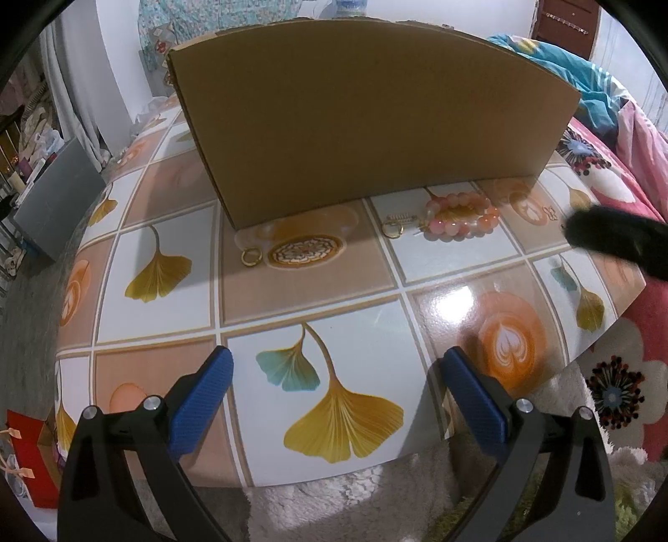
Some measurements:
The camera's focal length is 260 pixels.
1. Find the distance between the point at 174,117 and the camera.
about 262mm
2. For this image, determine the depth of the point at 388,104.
about 100mm
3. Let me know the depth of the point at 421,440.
about 95mm
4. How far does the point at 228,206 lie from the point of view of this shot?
about 132mm
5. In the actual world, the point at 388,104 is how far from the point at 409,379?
about 130mm
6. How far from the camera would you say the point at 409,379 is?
about 108mm
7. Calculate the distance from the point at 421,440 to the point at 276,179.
about 148mm
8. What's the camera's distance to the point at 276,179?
about 128mm
